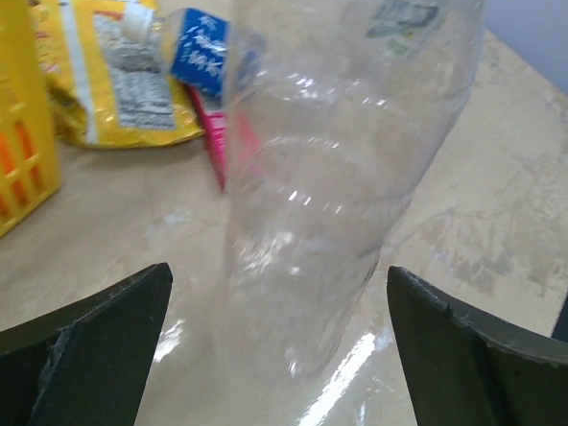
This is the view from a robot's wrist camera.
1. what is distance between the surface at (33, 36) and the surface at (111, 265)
0.169 metres
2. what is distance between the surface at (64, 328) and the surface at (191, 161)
0.287 metres
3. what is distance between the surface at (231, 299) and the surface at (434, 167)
0.286 metres
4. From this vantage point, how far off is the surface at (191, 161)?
0.357 metres
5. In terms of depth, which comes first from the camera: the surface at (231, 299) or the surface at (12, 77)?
the surface at (12, 77)
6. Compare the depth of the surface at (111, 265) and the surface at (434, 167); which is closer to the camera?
the surface at (111, 265)
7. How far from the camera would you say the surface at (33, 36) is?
0.189 metres
